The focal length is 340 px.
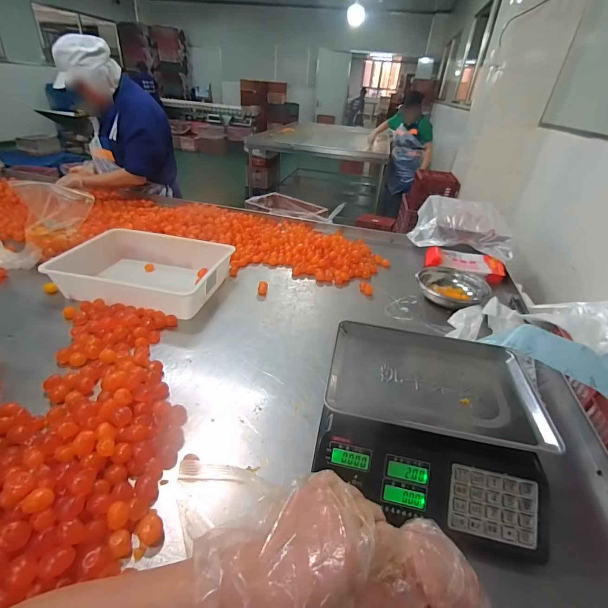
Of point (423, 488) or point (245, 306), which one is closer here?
point (423, 488)

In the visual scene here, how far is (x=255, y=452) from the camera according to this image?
59.1 cm

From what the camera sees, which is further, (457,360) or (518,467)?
(457,360)

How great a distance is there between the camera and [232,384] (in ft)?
2.34

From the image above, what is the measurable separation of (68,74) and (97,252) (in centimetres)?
86.0

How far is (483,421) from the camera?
52.0cm

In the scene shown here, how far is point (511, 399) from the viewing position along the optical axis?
557 mm

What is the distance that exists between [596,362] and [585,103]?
1.61 meters

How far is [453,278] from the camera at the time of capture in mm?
1096

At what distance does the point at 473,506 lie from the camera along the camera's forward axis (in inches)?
18.84

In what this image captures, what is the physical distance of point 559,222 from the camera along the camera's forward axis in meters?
1.50

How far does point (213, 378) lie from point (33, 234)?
0.78 meters

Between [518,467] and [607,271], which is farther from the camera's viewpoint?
[607,271]

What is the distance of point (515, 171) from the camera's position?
211.8 cm

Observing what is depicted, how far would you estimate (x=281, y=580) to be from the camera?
218 mm

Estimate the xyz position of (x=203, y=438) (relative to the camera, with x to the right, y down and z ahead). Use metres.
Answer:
(-0.178, 0.237, 0.601)

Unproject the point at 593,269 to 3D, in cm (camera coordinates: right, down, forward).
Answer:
(108.8, -13.0, 127.8)

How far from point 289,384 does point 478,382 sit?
359 mm

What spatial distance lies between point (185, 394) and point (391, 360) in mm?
406

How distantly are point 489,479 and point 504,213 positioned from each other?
216.5 centimetres

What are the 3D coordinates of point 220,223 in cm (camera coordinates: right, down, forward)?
(-32.2, -30.8, 130.9)

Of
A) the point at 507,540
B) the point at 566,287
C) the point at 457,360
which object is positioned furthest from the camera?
the point at 566,287

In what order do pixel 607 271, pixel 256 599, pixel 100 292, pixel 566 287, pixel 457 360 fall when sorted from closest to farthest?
1. pixel 256 599
2. pixel 457 360
3. pixel 100 292
4. pixel 607 271
5. pixel 566 287
